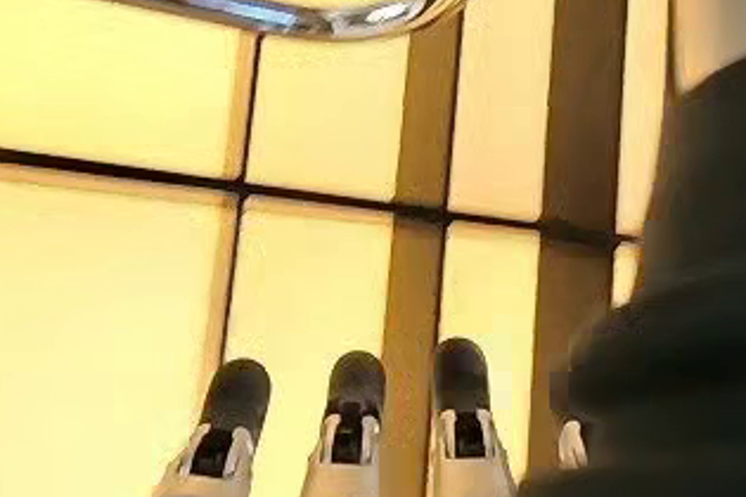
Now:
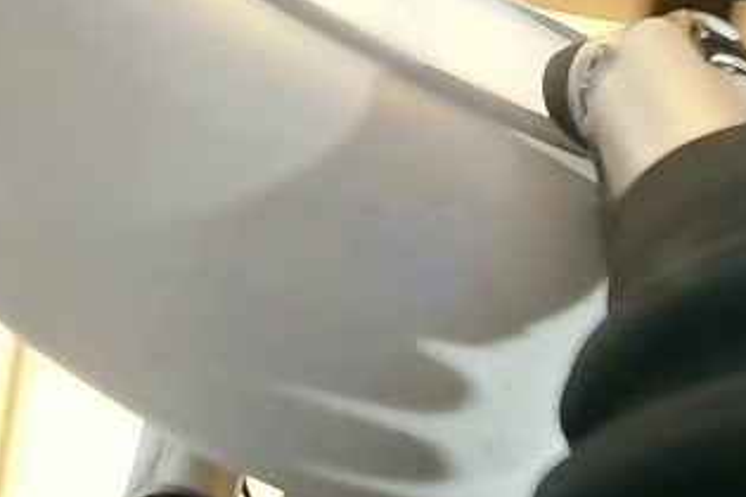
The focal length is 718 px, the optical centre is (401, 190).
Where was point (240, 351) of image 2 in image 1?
out of view
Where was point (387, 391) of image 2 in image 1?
out of view
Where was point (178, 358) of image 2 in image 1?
out of view
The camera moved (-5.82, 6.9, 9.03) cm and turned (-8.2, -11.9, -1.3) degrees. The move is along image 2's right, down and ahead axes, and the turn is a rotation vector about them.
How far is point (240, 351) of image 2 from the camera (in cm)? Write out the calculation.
Match in image 1: out of view, so can't triangulate
Depth by eye ~ 8.4 cm
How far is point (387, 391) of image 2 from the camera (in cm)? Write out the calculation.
Match in image 1: out of view, so can't triangulate
Depth by eye ~ 8.5 cm
